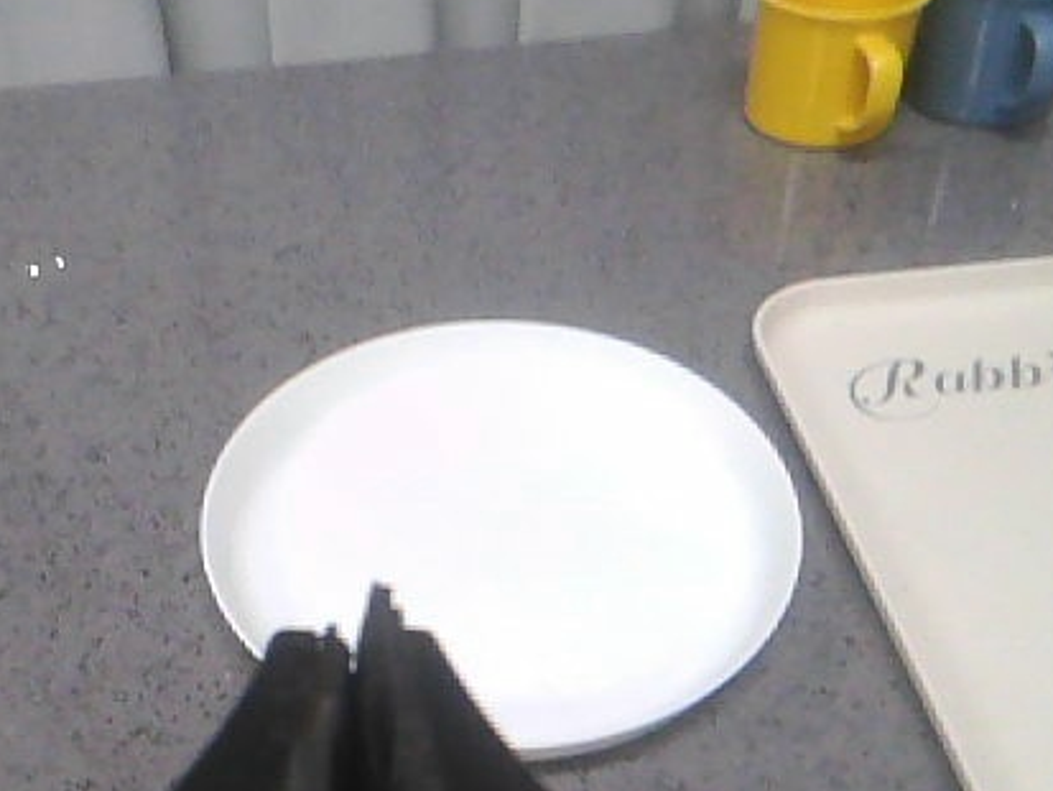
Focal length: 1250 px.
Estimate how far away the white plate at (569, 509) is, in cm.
40.5
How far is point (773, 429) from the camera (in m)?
0.440
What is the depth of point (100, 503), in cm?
43.8
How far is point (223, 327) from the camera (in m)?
0.511
